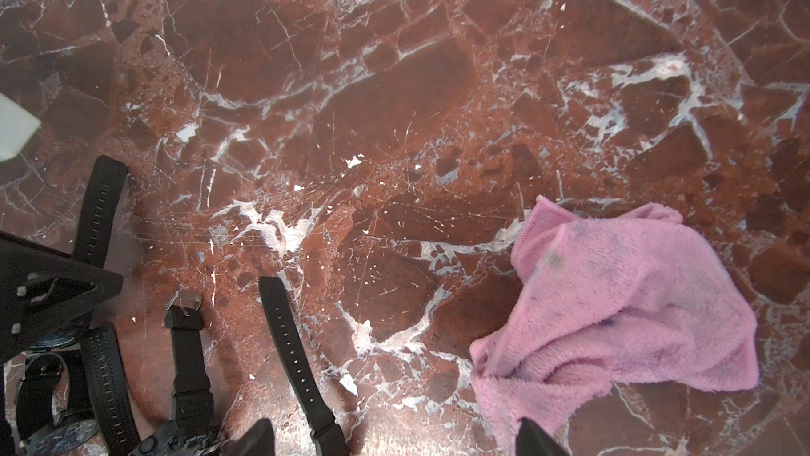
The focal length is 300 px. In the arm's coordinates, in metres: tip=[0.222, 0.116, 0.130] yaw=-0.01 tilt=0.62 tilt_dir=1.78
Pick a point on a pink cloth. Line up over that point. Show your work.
Pink cloth: pixel (632, 309)
Where the gripper would land: (421, 360)
Offset right in the picture ≈ 0.131 m
Offset up in the picture ≈ 0.035 m
Picture right, in the arm's axes = (cos(yaw), sin(yaw)) = (cos(-0.01), sin(-0.01)) = (1.000, -0.010)
Picture up, in the arm's axes = (-sin(yaw), cos(yaw)) = (0.010, 1.000)
Move = offset right × picture right + offset up × picture up = 0.131 × (1.000, -0.010) + 0.035 × (0.010, 1.000) = (0.131, 0.034) m
New position = tip + move = (0.222, 0.116) + (0.131, 0.034) = (0.353, 0.150) m
Distance to move = √(0.131² + 0.034²) = 0.135 m
Already lined up (within 0.02 m)? 0.135 ≥ 0.02, so no
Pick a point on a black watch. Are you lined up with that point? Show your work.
Black watch: pixel (51, 435)
Where the gripper would land: (421, 360)
Offset right in the picture ≈ -0.269 m
Offset up in the picture ≈ -0.053 m
Picture right, in the arm's axes = (cos(yaw), sin(yaw)) = (cos(-0.01), sin(-0.01)) = (1.000, -0.010)
Picture up, in the arm's axes = (-sin(yaw), cos(yaw)) = (0.010, 1.000)
Move = offset right × picture right + offset up × picture up = -0.269 × (1.000, -0.010) + (-0.053) × (0.010, 1.000) = (-0.270, -0.050) m
New position = tip + move = (0.222, 0.116) + (-0.270, -0.050) = (-0.048, 0.066) m
Distance to move = √((-0.270)² + (-0.050)²) = 0.275 m
Lined up (within 0.02 m)? 0.275 ≥ 0.02, so no
